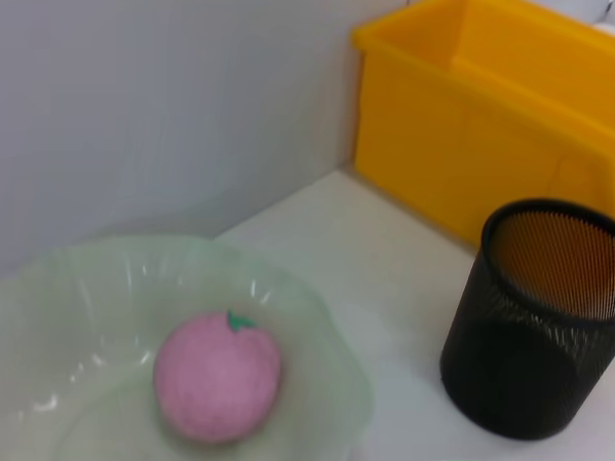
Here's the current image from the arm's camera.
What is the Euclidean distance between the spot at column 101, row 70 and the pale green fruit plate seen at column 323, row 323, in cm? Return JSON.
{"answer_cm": 16.8}
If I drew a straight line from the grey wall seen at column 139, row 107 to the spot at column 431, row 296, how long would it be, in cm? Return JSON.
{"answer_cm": 21.9}
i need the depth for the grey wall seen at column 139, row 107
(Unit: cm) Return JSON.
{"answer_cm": 33.2}
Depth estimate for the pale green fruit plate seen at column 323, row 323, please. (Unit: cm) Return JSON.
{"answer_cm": 32.9}
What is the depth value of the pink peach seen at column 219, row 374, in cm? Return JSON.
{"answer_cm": 29.6}
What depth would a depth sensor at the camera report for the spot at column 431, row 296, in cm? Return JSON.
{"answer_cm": 41.5}
